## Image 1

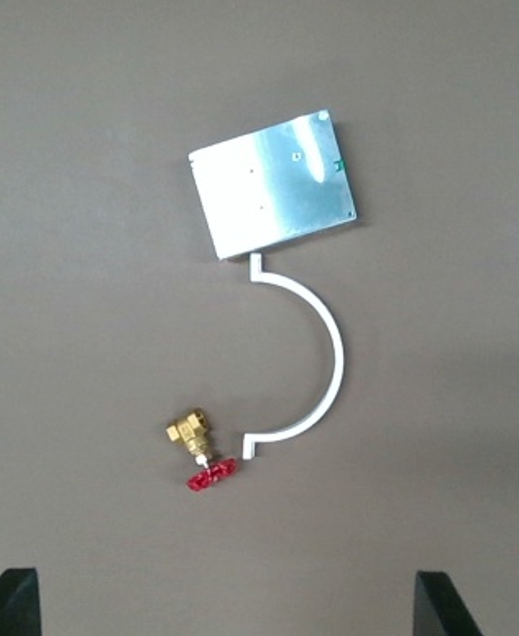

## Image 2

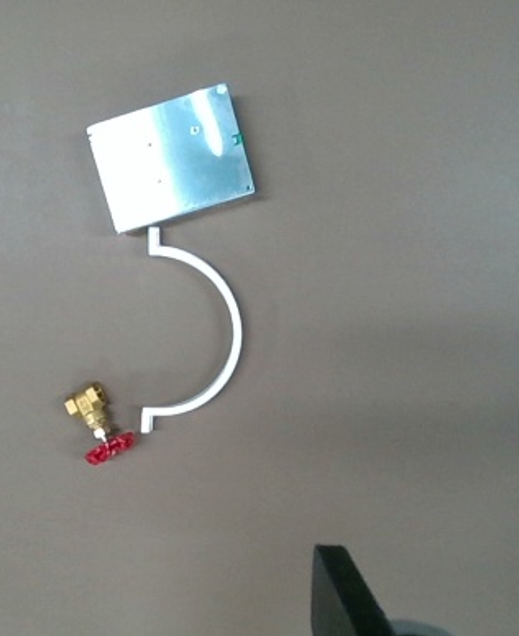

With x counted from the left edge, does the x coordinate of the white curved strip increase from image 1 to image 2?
No.
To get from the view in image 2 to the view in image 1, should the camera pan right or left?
Left.
